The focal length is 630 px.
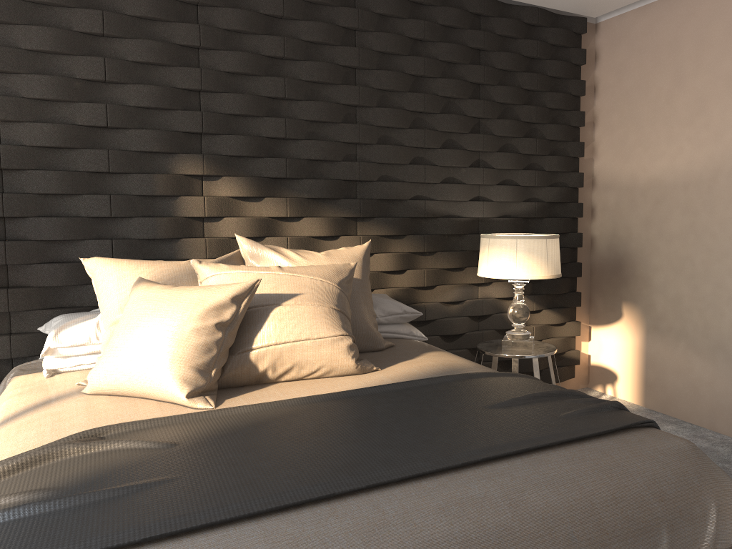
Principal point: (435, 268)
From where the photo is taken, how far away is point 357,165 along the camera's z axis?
3.37 metres

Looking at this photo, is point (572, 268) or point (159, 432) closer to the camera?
point (159, 432)

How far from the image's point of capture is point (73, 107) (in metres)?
2.73

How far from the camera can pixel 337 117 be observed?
10.8 ft

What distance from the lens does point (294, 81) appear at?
125 inches

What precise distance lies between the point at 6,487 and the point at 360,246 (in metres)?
1.74

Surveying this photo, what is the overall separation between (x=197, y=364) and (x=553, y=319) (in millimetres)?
2647

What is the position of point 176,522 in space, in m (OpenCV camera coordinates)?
(-0.50, 0.50, 1.22)

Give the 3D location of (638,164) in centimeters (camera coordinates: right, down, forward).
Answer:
(128, -65, 395)

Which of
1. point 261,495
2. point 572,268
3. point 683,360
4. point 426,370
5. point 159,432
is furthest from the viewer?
point 572,268

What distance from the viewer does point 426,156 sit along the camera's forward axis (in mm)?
3617

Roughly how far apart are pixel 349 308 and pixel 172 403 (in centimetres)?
74

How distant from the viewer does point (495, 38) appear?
376cm

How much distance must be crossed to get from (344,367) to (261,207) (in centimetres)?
124

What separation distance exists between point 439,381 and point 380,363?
0.41 metres

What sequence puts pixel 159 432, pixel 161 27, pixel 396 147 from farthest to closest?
1. pixel 396 147
2. pixel 161 27
3. pixel 159 432

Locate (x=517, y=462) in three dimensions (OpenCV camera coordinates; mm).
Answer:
(207, 486, 1577)

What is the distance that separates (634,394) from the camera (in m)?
4.06

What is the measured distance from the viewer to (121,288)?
2.33 metres

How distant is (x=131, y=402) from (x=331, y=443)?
2.63 feet

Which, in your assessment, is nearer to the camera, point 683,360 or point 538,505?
point 538,505

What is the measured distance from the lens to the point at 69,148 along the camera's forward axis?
8.99ft

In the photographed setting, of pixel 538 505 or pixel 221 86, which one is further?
pixel 221 86
